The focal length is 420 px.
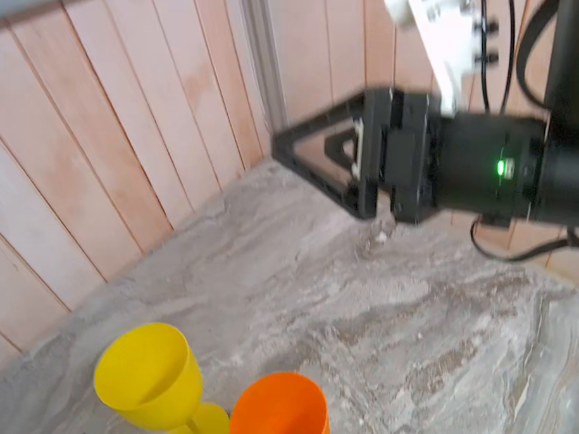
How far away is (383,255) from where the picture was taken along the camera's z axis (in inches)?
26.91

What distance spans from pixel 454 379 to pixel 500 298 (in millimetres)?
151

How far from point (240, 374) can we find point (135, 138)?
1.228 feet

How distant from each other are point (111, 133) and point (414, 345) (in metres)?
0.522

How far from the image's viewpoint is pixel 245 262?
2.380ft

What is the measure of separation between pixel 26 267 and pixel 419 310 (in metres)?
0.552

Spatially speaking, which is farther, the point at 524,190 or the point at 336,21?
the point at 336,21

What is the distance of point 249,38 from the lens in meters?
0.813

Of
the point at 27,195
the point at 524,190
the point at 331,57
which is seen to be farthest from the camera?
the point at 331,57

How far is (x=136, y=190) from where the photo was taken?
75.5cm

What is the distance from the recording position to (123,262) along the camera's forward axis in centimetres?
77.5

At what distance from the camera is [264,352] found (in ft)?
1.964

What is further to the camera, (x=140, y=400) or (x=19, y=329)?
(x=19, y=329)

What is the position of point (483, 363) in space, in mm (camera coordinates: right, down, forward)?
(260, 186, 522)

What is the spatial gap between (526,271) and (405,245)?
199 millimetres

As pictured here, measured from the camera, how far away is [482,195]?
22.4 centimetres

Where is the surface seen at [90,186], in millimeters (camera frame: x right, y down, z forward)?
(-278, -37, 701)

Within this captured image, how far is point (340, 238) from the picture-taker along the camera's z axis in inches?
28.61

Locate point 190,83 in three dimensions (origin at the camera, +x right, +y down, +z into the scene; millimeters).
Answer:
(-149, -199, 762)

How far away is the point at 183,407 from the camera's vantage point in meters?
0.430

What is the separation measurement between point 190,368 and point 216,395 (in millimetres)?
169

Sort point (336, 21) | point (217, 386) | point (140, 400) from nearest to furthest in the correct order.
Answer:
point (140, 400) → point (217, 386) → point (336, 21)

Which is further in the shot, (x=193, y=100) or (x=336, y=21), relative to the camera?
(x=193, y=100)
